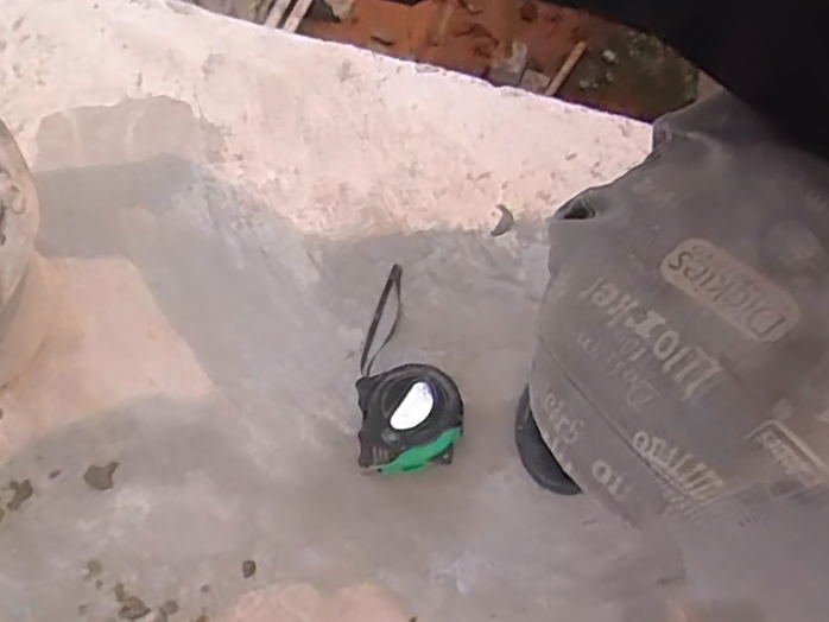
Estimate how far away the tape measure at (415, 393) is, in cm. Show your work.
Edges: (394, 264), (405, 473)
Actual size ≈ 16.5 cm
Apparent size = sqrt((405 - 394)^2 + (473 - 264)^2) = 209 px
Focal length ≈ 760 px
Depth = focal length * actual size / apparent size = 760 * 16.5 / 209 = 60.0 cm
